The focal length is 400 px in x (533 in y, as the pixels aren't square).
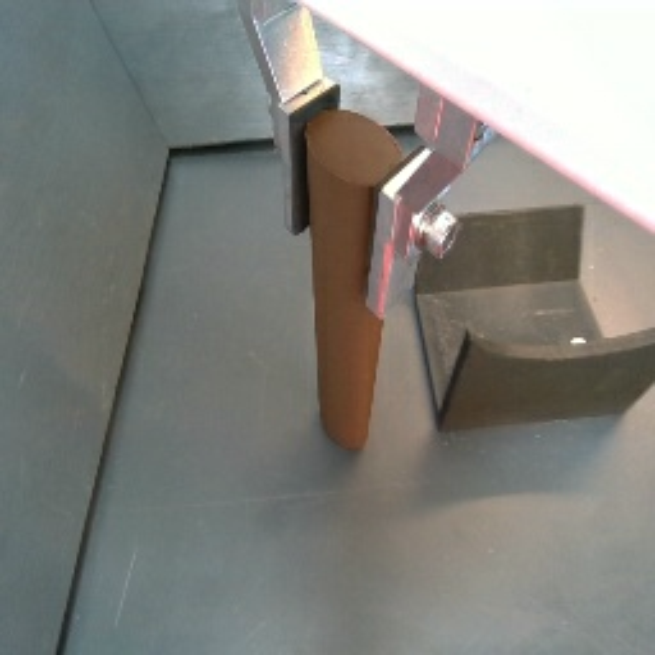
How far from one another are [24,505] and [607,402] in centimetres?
33.0

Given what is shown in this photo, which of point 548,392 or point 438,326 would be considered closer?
point 548,392

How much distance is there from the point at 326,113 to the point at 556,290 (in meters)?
0.222

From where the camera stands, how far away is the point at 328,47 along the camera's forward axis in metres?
0.361

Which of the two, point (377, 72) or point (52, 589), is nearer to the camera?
point (52, 589)

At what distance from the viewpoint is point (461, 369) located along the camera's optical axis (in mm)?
203

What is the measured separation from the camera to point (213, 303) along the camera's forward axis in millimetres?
301

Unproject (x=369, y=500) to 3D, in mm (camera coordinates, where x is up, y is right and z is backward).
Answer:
(-74, 29, -233)

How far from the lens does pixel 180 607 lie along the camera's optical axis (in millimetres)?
211

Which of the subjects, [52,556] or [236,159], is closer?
[52,556]

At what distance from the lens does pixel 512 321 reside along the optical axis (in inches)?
10.79

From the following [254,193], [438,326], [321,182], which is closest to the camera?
[321,182]

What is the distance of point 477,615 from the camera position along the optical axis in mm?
204

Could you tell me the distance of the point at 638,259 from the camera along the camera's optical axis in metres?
0.302

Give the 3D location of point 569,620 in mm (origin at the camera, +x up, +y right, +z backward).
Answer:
(-111, 127, -201)

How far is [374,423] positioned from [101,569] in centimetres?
17.0

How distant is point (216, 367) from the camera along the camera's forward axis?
27.7cm

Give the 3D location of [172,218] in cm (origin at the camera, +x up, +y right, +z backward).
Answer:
(7.2, -12.7, -34.4)

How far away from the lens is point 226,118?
14.61 inches

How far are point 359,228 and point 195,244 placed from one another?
22.6 centimetres

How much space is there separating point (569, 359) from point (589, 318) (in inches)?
3.61

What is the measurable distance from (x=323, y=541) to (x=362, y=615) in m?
0.034

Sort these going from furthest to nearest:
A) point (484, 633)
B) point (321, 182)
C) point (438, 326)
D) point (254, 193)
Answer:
point (254, 193) → point (438, 326) → point (484, 633) → point (321, 182)
